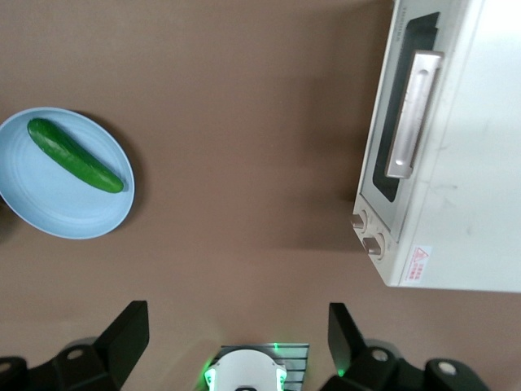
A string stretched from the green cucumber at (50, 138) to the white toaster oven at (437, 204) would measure 54 centimetres.
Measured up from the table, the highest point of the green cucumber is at 4 centimetres.
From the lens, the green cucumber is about 47 centimetres away.
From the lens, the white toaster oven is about 35 centimetres away.
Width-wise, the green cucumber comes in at 4 centimetres.
